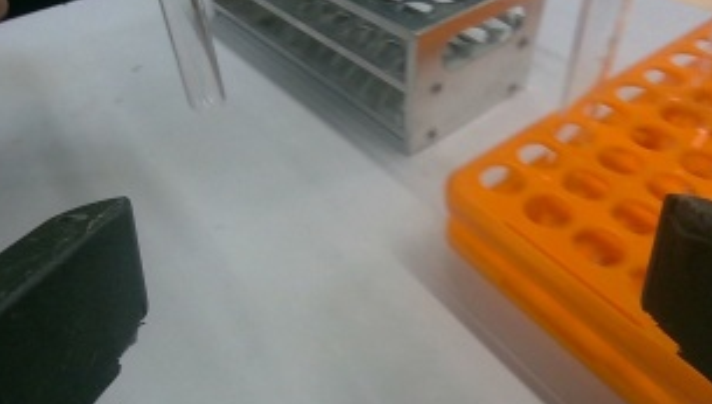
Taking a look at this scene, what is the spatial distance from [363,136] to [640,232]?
16.4 cm

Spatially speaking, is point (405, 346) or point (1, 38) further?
point (1, 38)

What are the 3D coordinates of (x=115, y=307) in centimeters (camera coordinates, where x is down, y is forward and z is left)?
(1.6, 7.5, 3.6)

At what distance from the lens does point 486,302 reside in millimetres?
219

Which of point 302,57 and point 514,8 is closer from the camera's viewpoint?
point 514,8

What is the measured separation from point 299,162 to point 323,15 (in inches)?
3.49

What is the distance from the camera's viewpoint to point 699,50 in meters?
0.261

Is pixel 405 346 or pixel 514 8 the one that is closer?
pixel 405 346

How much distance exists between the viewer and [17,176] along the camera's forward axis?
0.971 feet

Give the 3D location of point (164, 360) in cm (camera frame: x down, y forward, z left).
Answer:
(6.6, 20.8, 7.9)

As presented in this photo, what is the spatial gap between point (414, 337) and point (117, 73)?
0.961ft

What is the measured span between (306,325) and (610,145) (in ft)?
0.488

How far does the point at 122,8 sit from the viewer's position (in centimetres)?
44.4

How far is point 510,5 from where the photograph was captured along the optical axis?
0.886ft

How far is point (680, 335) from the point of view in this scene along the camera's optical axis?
78 mm

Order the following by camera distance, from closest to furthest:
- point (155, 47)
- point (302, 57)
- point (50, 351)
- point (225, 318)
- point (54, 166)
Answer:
point (50, 351), point (225, 318), point (54, 166), point (302, 57), point (155, 47)

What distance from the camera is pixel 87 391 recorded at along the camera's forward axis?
0.068m

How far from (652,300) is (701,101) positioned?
0.667 feet

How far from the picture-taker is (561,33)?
1.236ft

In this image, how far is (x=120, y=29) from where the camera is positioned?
0.417 meters

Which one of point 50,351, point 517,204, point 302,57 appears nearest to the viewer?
point 50,351

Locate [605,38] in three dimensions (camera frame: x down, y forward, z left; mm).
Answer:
(-61, 190, -93)
